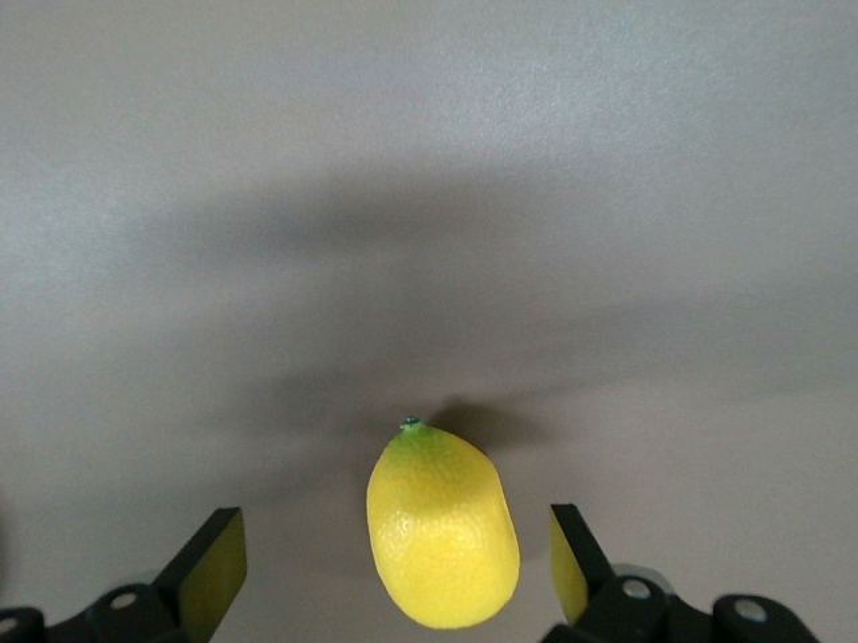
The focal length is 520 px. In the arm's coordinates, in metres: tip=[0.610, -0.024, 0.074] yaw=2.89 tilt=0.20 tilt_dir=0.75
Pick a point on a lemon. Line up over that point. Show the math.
Lemon: pixel (443, 529)
Going straight down, the gripper lands at: (421, 421)
Offset right in the image ≈ 0.012 m
Offset up in the image ≈ -0.028 m
Image right, in the arm's axes = (cos(yaw), sin(yaw)) = (cos(2.89), sin(2.89)) = (-0.969, 0.249)
Image up, in the arm's axes = (-sin(yaw), cos(yaw)) = (-0.249, -0.969)
Move = offset right · image right + offset up · image up = 0.012 · (-0.969, 0.249) + (-0.028) · (-0.249, -0.969) = (-0.005, 0.030) m
Target = tip + move = (0.610, -0.024) + (-0.005, 0.030) = (0.605, 0.006) m
Distance to move = √((-0.005)² + 0.030²) = 0.030 m
Lined up before the move (within 0.02 m)? 0.030 ≥ 0.02, so no
